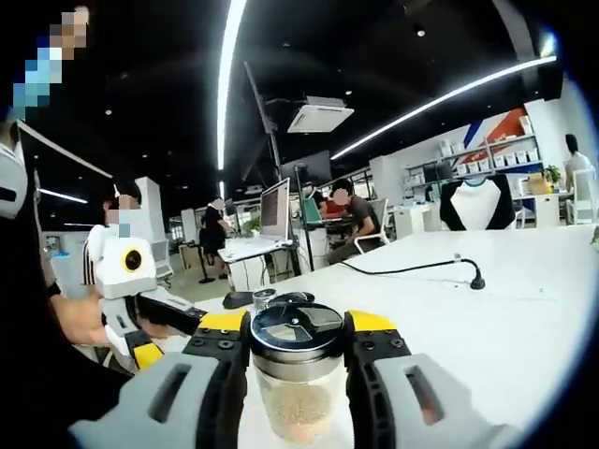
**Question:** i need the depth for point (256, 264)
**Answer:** Looking through the camera, point (256, 264) is about 84.3 inches away.

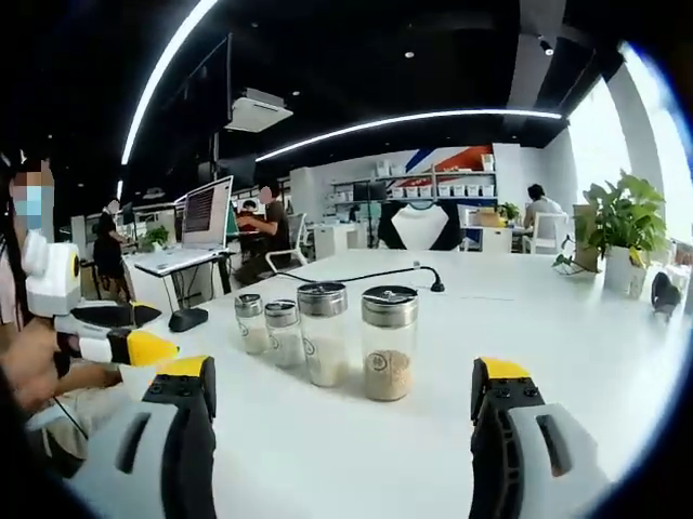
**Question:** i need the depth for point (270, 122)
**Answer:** Looking through the camera, point (270, 122) is about 119.2 inches away.

